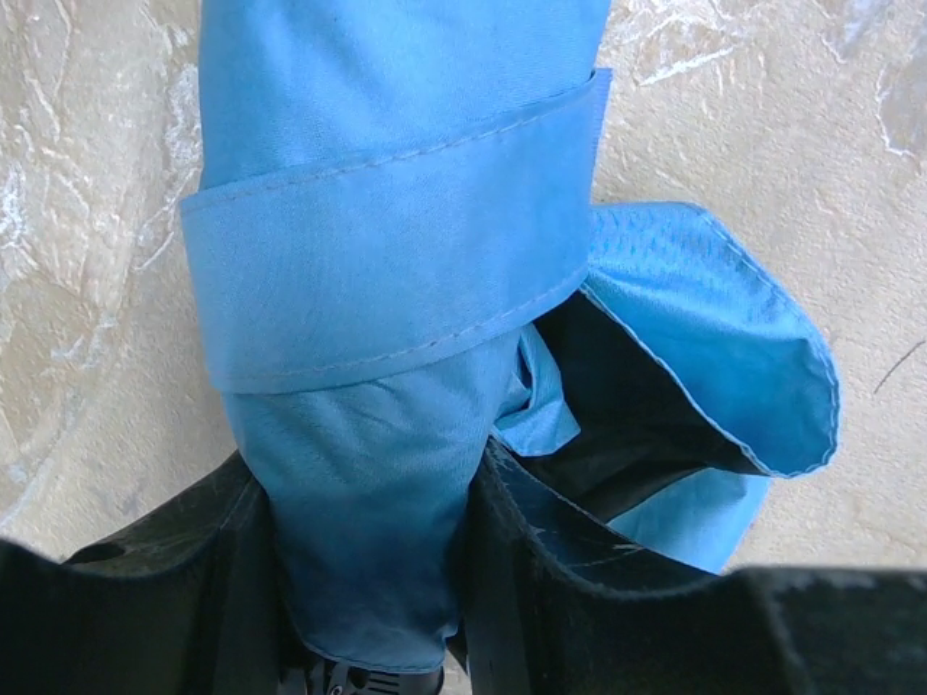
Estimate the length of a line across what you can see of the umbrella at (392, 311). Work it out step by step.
Real span ≈ 8.8 cm
Endpoints: (209, 372), (701, 210)
Span in pixels = √((701 − 209)² + (372 − 210)²) = 518 px
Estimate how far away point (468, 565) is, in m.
0.119
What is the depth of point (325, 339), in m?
0.090
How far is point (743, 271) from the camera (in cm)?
10.6
